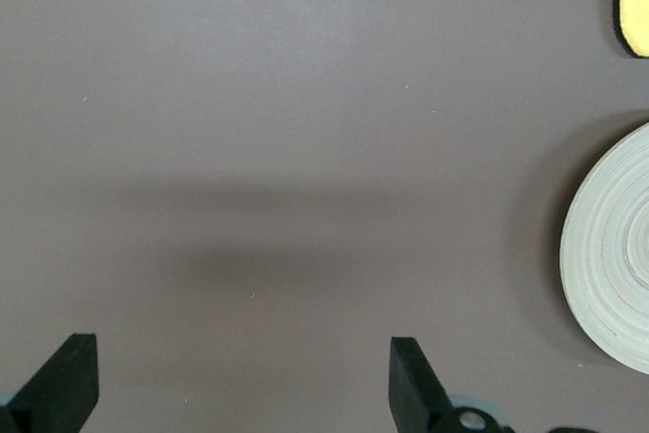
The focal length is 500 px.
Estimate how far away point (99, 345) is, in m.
0.56
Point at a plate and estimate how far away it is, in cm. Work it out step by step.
Position in the image: (621, 243)
Edges: (620, 141), (620, 362)
Apparent span = 362 - 141 = 221 px
Real span ≈ 24.3 cm
Distance = focal length · real span / apparent span = 500 · 24.3 / 221 = 55.0 cm
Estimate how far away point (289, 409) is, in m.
0.57
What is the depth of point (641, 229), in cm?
52.8
